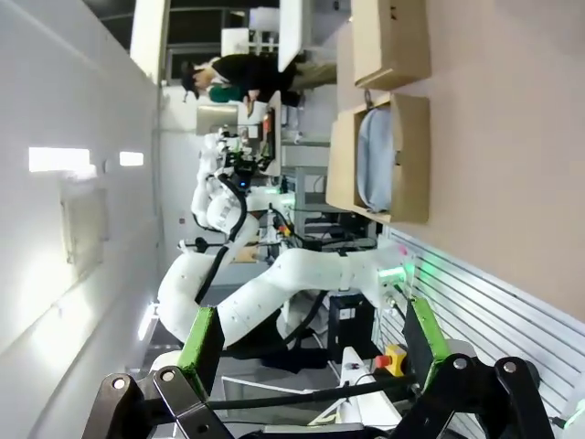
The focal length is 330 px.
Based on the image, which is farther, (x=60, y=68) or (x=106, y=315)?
(x=106, y=315)

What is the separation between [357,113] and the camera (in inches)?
28.57

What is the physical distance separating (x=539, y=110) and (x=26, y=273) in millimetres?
2527

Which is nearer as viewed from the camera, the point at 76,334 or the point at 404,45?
the point at 404,45

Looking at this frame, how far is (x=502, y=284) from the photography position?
0.574 m

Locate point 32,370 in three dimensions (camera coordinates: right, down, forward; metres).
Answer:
(-1.679, 0.931, 1.534)

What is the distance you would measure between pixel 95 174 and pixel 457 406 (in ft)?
11.734

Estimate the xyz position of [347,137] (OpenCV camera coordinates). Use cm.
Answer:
(13.4, -21.6, 78.5)

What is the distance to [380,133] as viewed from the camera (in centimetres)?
62.9

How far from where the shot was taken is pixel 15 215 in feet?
5.298

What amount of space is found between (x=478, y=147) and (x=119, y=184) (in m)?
3.995

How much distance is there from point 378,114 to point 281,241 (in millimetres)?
2263

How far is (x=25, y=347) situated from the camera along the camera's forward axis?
1.520 meters

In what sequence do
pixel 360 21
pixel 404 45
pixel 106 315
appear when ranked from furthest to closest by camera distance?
pixel 106 315
pixel 360 21
pixel 404 45

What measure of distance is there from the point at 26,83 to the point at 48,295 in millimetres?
1530

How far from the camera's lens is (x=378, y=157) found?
0.635m

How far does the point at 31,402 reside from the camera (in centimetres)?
141.7

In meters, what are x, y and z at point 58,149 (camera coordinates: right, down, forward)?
(-1.905, -0.625, 2.192)

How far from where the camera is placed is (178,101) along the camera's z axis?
209.43 inches

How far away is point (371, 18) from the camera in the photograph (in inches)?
21.53

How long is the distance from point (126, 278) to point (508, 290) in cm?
399.5

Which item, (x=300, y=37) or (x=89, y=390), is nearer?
(x=300, y=37)

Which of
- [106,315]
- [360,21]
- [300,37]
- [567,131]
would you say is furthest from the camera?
[106,315]
